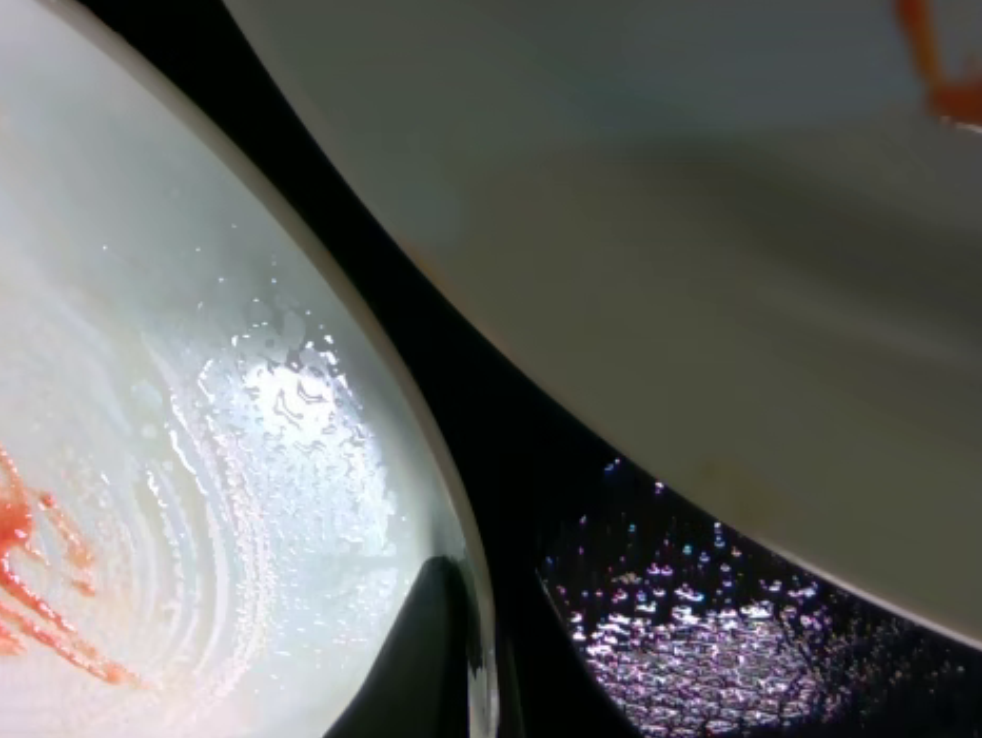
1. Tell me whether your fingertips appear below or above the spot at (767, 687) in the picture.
above
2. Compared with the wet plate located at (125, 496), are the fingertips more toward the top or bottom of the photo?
bottom
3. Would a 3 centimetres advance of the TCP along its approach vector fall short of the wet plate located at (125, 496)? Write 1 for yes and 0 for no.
0
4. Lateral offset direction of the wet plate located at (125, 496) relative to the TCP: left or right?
left
